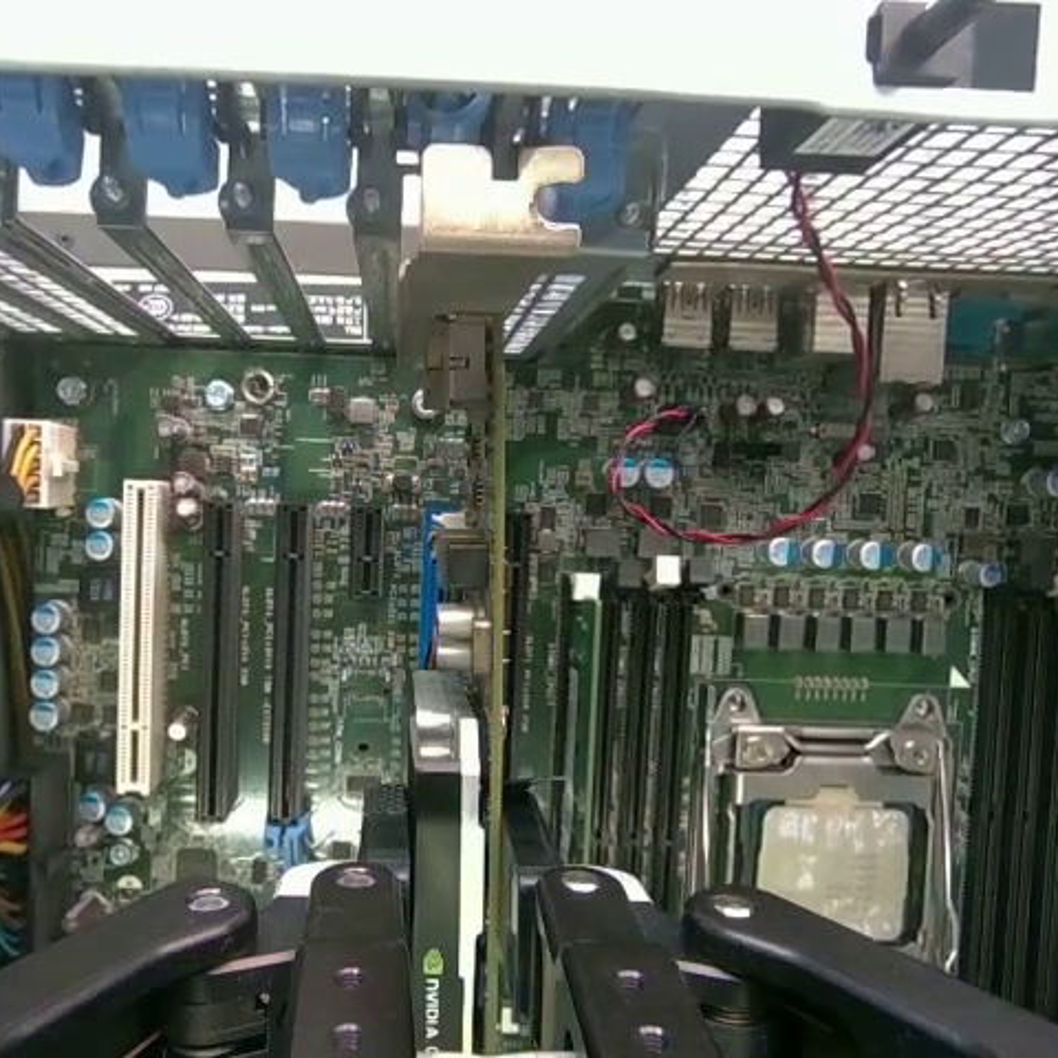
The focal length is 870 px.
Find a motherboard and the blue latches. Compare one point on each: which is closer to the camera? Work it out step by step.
Motherboard: pixel (307, 441), depth ≈ 24.6 cm
Blue latches: pixel (175, 122), depth ≈ 12.2 cm
Depths: 12.2 < 24.6
Answer: blue latches
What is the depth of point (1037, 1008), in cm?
25.4
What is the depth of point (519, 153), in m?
0.130
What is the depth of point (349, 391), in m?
0.246
